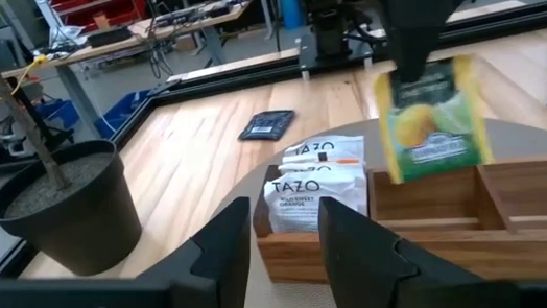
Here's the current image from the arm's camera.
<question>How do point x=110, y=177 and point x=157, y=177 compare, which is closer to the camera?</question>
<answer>point x=110, y=177</answer>
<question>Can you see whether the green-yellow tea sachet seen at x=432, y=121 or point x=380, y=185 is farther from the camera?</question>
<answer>point x=380, y=185</answer>
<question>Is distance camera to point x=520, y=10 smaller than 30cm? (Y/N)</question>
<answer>N</answer>
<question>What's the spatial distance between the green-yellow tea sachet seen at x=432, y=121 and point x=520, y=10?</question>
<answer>50.3cm</answer>
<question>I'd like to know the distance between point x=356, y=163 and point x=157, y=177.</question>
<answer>29.0cm</answer>
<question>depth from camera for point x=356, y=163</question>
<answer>26.1cm</answer>
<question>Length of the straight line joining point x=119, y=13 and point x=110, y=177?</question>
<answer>418.9cm</answer>
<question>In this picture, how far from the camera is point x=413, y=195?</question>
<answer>27.8cm</answer>
